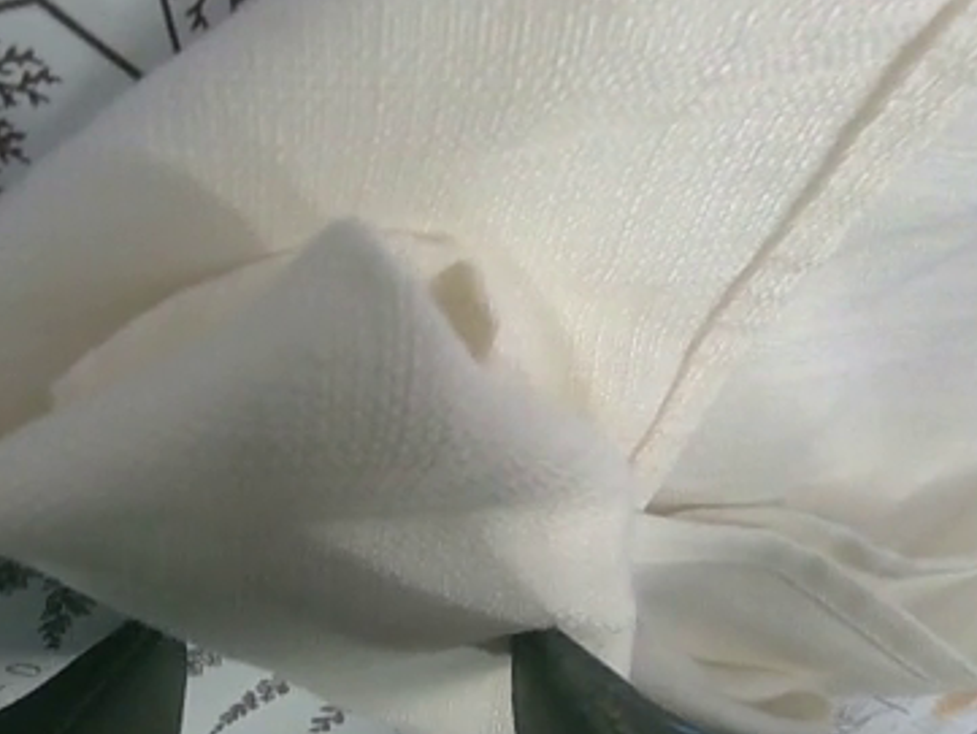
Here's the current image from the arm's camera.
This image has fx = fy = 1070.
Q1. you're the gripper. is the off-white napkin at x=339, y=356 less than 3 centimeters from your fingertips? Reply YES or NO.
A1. NO

